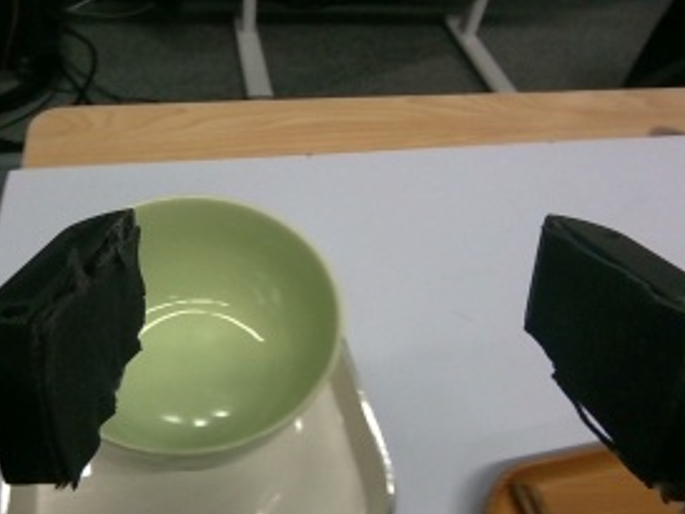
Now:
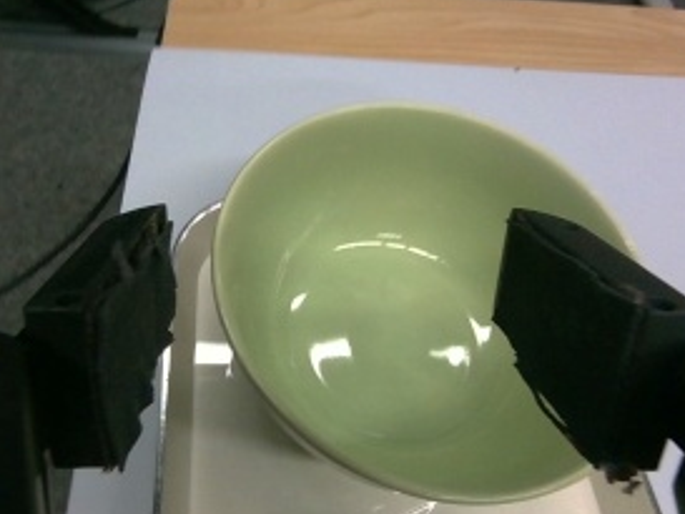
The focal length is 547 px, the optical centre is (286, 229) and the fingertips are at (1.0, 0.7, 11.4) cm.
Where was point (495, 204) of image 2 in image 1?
[263, 263]
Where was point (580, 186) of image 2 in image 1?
[309, 247]
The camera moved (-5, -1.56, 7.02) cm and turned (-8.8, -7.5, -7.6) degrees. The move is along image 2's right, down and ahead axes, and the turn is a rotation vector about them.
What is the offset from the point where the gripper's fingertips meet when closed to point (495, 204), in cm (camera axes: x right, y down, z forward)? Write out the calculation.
In image 1: (263, 263)
Lens distortion: small
With the camera's turn undone = (263, 263) rotated by (8.8, 7.5, 7.6) degrees = (336, 180)
Shift in x = 336 - 495 = -159 px
Pixels from centre = 336 - 286 = 50 px
Depth = (focal length * move right - pixels from centre * move ahead) / shift = (547 * (-5) - 50 * 7.02) / (-159) = (-2735 - 351) / (-159) = -3086 / (-159) = 19.4 cm
Right of the camera = (x - centre x) * depth / focal length = (495 - 286) * 19.4 / 547 = 7.4 cm
Down from the camera = (y - centre y) * depth / focal length = (204 - 229) * 19.4 / 547 = -0.9 cm
Offset = (right, down, depth) - fingertips = (7.4, -0.9, 19.4) - (1.0, 0.7, 11.4) = (6.4, -1.6, 8.0) cm
Between the fingers? no
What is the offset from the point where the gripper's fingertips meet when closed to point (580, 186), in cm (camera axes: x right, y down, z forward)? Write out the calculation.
In image 1: (309, 247)
Lens distortion: small
With the camera's turn undone = (309, 247) rotated by (8.8, 7.5, 7.6) degrees = (385, 170)
Shift in x = 385 - 580 = -195 px
Pixels from centre = 385 - 286 = 99 px
Depth = (focal length * move right - pixels from centre * move ahead) / shift = (547 * (-5) - 99 * 7.02) / (-195) = (-2735 - 694.98) / (-195) = -3429.98 / (-195) = 17.6 cm
Right of the camera = (x - centre x) * depth / focal length = (580 - 286) * 17.6 / 547 = 9.5 cm
Down from the camera = (y - centre y) * depth / focal length = (186 - 229) * 17.6 / 547 = -1.4 cm
Offset = (right, down, depth) - fingertips = (9.5, -1.4, 17.6) - (1.0, 0.7, 11.4) = (8.5, -2.1, 6.2) cm
Between the fingers? no
